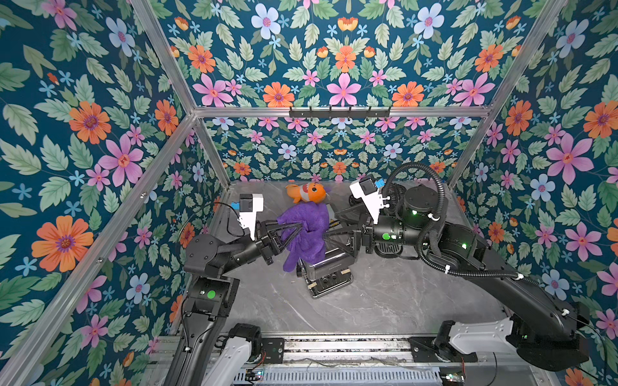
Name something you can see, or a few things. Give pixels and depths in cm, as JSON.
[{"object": "black hook rail", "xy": [369, 113], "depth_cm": 93.3}]
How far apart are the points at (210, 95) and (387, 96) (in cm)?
68.4
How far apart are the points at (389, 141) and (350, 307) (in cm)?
72.9
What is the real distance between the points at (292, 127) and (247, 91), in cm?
22.0
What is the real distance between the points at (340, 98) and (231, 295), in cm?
78.6
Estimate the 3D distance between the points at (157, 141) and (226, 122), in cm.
28.8
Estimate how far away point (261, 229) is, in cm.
49.1
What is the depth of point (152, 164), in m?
0.741
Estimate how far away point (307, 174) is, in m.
1.224
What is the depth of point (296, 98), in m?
0.917
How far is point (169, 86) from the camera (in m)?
0.838
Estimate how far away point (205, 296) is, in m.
0.454
